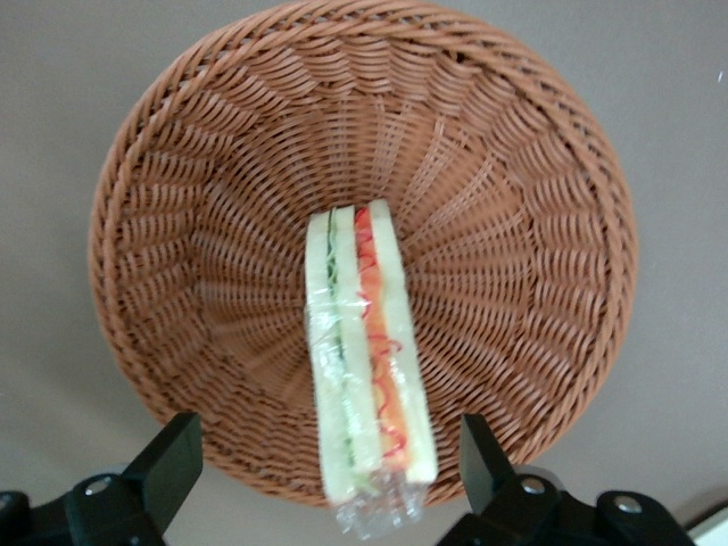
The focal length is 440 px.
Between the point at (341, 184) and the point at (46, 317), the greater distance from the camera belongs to the point at (46, 317).
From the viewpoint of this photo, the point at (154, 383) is 10 inches away.
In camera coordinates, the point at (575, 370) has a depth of 10 inches.
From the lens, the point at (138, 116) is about 8 inches away.
